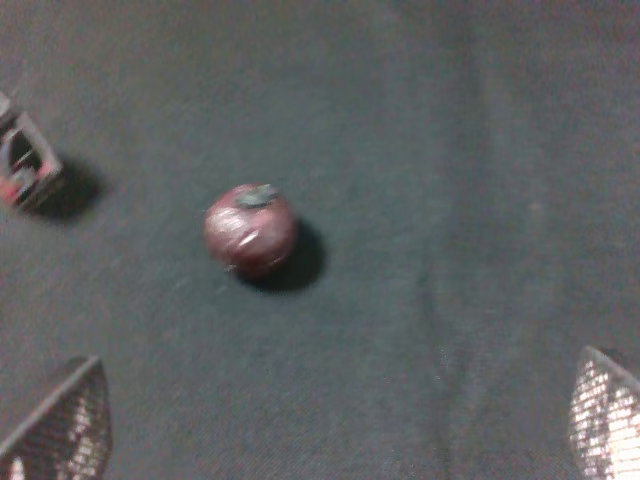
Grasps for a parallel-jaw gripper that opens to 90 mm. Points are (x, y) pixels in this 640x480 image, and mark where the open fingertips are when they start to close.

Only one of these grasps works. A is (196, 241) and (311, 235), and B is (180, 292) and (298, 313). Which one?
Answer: A

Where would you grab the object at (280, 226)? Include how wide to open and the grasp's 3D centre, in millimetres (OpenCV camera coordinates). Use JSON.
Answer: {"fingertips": [[194, 255], [311, 224]], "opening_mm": 79, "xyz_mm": [-42, -3, 396]}

